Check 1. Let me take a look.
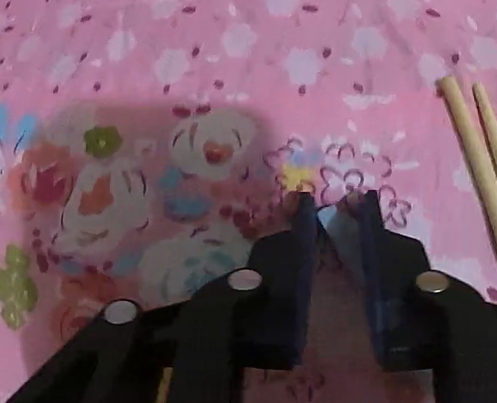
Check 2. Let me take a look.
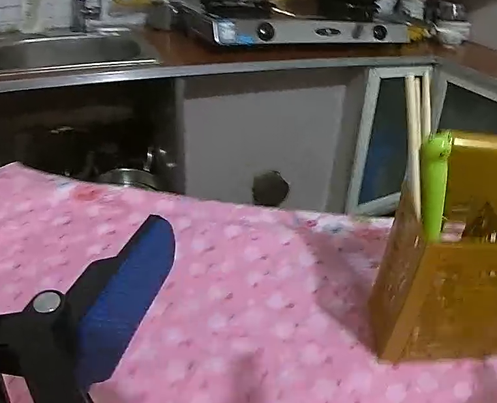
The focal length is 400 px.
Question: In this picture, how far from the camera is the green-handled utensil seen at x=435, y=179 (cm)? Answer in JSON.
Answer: {"value_cm": 25.6}

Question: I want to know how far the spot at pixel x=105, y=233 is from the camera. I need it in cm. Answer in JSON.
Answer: {"value_cm": 40.0}

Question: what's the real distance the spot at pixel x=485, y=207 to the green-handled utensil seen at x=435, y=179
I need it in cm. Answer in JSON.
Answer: {"value_cm": 6.8}

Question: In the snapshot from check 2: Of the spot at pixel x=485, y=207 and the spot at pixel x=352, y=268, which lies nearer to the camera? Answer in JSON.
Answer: {"value": "spot at pixel x=485, y=207"}

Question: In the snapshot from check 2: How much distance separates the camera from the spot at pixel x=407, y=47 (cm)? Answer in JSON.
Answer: {"value_cm": 128.0}

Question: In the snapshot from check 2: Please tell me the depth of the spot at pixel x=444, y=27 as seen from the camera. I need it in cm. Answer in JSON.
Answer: {"value_cm": 149.9}

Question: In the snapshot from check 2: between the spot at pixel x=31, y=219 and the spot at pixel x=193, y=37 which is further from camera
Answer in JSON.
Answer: {"value": "spot at pixel x=193, y=37"}

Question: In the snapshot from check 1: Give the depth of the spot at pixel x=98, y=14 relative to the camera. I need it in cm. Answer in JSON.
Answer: {"value_cm": 16.7}

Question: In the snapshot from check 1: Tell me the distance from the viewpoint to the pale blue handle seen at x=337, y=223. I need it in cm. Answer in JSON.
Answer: {"value_cm": 12.8}

